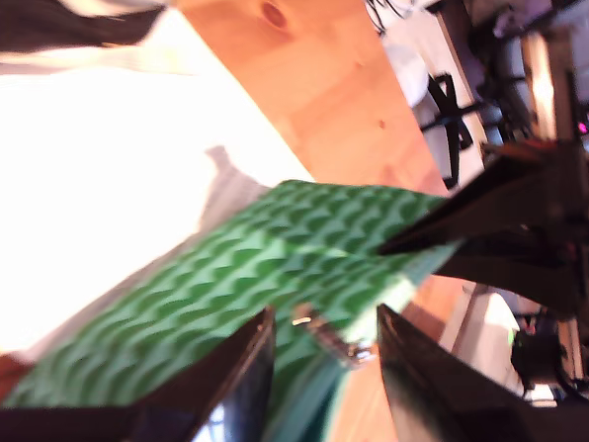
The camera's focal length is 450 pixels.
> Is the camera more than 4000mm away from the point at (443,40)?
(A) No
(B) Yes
A
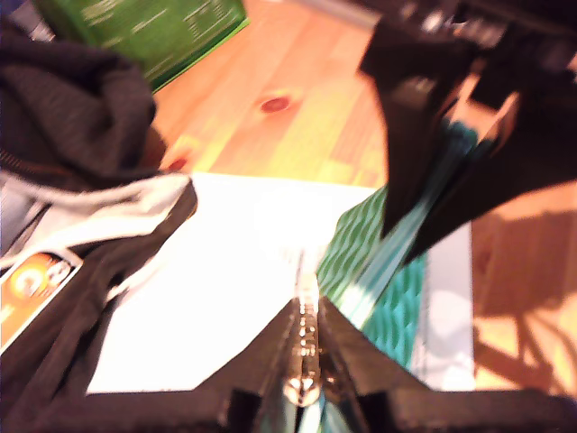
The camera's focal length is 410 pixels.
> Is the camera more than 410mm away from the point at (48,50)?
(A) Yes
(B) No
B
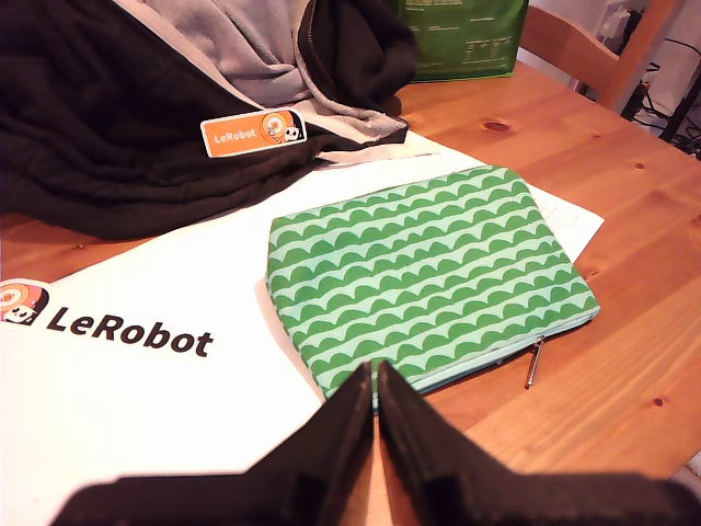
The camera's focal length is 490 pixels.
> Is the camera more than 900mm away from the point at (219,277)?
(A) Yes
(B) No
B
